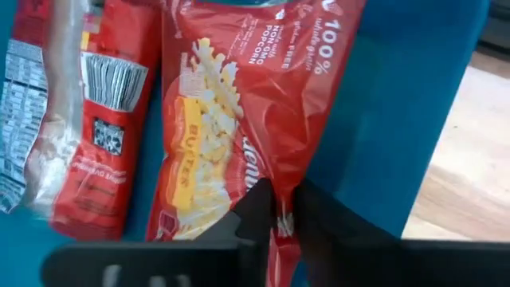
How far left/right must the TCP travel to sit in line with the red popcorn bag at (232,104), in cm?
2.0 centimeters to the left
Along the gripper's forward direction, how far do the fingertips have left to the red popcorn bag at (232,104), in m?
approximately 0.008 meters
